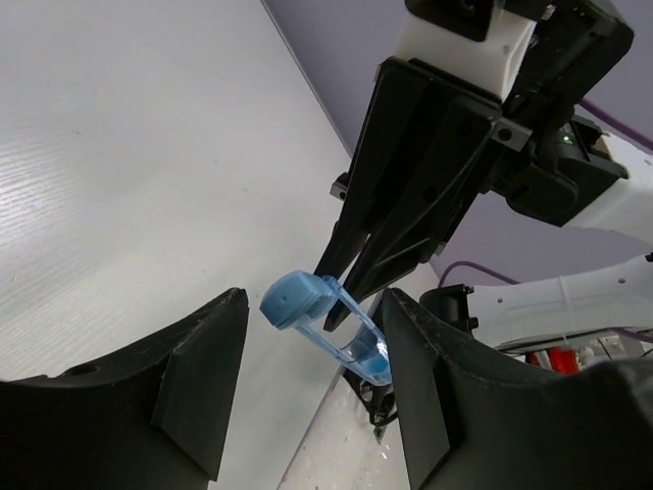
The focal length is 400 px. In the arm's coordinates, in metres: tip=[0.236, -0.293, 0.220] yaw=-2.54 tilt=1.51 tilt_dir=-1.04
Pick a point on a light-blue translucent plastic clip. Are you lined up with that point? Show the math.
Light-blue translucent plastic clip: at (300, 298)
Going straight down, the gripper lands at: (313, 294)
Offset right in the picture: about -0.012 m
Offset up in the picture: about -0.009 m
Picture right, in the arm's axes = (cos(yaw), sin(yaw)) = (cos(-2.54), sin(-2.54)) = (-0.824, -0.566)
Picture up, in the arm's axes = (-sin(yaw), cos(yaw)) = (0.566, -0.824)
Move = offset right * picture right + offset up * picture up = -0.012 * (-0.824, -0.566) + (-0.009) * (0.566, -0.824) = (0.005, 0.014) m
Target = tip + move = (0.236, -0.293) + (0.005, 0.014) = (0.241, -0.279) m
Length of the move = sqrt(0.005^2 + 0.014^2) = 0.015 m
Lined up (within 0.02 m)? 0.015 < 0.02, so yes
